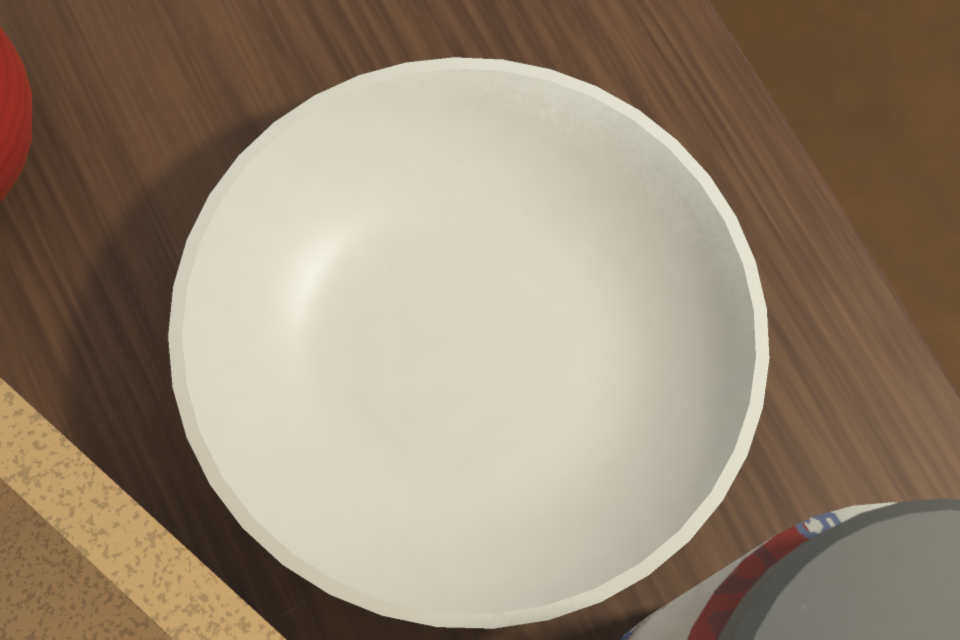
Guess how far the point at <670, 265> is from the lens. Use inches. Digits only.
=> 12.6
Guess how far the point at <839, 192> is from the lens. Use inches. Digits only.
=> 40.2
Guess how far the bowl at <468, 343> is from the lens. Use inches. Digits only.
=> 12.6
